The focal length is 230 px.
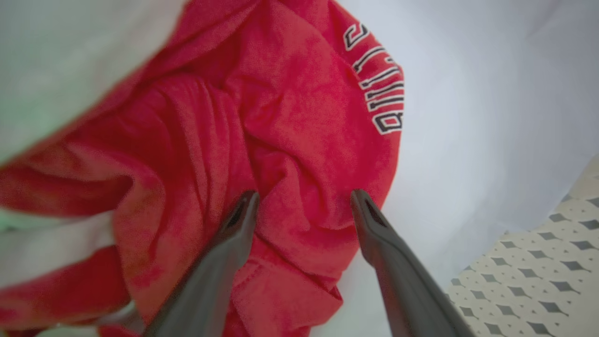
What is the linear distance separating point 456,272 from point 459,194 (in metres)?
0.051

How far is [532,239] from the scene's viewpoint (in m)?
0.122

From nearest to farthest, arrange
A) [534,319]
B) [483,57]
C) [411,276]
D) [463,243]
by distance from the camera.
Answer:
[411,276] < [534,319] < [483,57] < [463,243]

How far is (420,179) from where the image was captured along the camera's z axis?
140 mm

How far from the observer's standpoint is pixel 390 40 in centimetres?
12.5

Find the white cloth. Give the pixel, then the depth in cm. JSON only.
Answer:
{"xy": [468, 116], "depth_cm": 13.6}

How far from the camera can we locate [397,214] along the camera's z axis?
0.140 meters

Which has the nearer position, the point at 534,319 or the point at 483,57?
the point at 534,319

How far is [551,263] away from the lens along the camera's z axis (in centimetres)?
11.0

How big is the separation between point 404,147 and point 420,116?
0.021 m

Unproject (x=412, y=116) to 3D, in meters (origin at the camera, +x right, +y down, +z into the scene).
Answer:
(0.067, -0.037, 0.134)

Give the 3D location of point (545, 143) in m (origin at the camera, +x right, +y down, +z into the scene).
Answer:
(0.144, -0.020, 0.126)

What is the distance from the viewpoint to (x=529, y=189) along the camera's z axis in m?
0.133

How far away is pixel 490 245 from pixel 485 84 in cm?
9.7

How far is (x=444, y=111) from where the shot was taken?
0.445ft

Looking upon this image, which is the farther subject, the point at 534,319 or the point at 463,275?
the point at 463,275

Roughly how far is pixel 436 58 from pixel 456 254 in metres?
0.124

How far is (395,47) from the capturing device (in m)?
0.125
